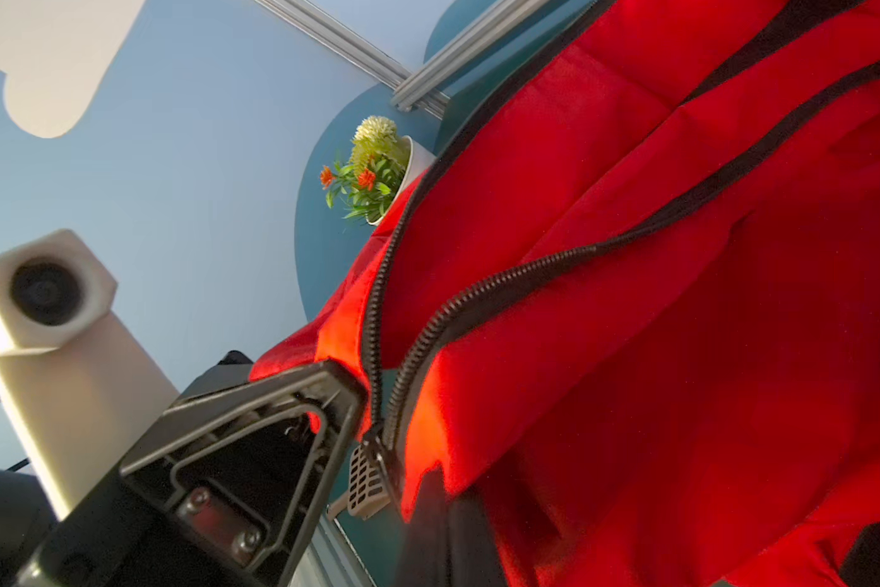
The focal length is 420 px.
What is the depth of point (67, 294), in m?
0.145
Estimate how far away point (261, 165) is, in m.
0.712
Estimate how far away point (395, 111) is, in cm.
83.7
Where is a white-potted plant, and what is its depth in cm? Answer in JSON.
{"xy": [386, 161], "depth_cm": 56.8}
